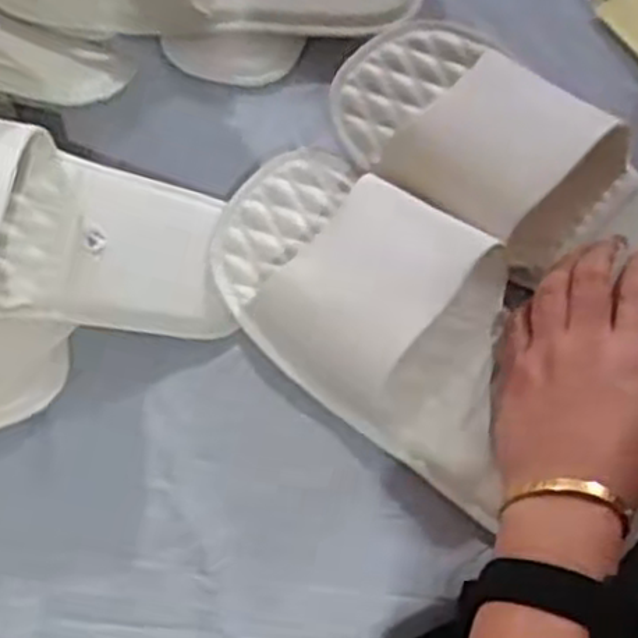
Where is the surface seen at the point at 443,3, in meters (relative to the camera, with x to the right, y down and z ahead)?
(0.077, -0.192, 0.607)

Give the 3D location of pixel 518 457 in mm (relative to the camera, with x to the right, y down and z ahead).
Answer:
(96, 67, 456)

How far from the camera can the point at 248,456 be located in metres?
0.498

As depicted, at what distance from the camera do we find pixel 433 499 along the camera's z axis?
1.577 ft

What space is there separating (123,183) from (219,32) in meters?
0.125

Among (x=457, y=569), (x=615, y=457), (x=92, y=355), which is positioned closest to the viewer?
(x=615, y=457)

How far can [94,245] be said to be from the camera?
51.0 centimetres

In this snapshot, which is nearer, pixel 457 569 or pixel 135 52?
pixel 457 569

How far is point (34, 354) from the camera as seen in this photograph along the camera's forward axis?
51.2cm

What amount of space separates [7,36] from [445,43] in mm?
255

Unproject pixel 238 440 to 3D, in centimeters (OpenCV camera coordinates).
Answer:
(-4.1, 6.4, 50.2)

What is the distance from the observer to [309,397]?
0.501 metres

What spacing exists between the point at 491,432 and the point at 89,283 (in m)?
0.218

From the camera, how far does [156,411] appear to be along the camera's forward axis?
51.6 centimetres

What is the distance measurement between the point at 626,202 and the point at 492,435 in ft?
0.533

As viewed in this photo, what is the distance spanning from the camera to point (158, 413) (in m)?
0.516

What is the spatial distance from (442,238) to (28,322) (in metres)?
0.215

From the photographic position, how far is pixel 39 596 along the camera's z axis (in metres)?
0.474

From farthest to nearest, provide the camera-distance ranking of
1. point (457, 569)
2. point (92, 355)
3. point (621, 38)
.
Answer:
point (621, 38) > point (92, 355) > point (457, 569)

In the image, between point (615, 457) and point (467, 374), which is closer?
point (615, 457)

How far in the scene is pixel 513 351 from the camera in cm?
48.3

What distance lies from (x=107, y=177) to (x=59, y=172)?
0.025 metres

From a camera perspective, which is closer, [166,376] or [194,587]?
[194,587]
